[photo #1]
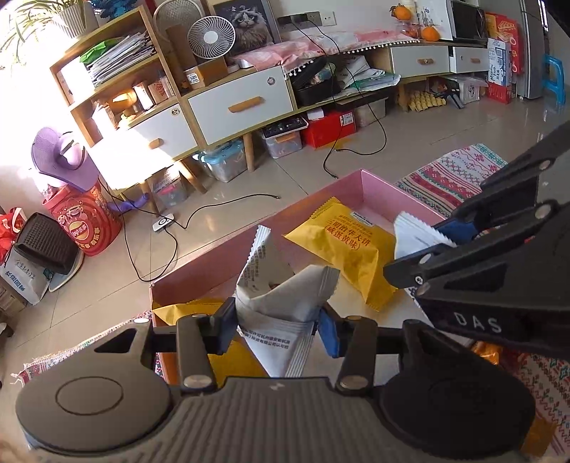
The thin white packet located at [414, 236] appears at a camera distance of 126 millimeters.
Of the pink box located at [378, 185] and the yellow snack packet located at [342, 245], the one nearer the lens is the yellow snack packet.
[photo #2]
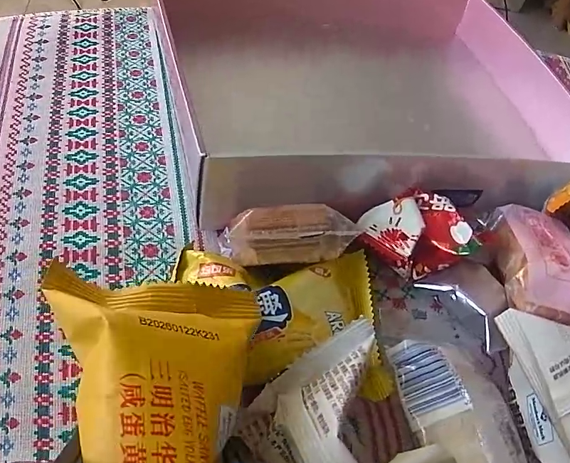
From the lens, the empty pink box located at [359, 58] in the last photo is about 348 millimeters away.
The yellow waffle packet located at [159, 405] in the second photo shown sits 113 millimeters from the camera.
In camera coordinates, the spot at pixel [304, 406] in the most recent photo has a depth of 158 millimeters.
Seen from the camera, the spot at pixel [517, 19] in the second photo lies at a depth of 1272 millimeters.
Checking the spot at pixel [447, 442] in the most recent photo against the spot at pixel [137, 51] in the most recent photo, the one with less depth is the spot at pixel [447, 442] in the most recent photo.
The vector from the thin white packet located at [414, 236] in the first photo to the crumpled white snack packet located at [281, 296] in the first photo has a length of 75 millimeters.
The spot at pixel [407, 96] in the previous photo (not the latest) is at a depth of 1126 millimeters.
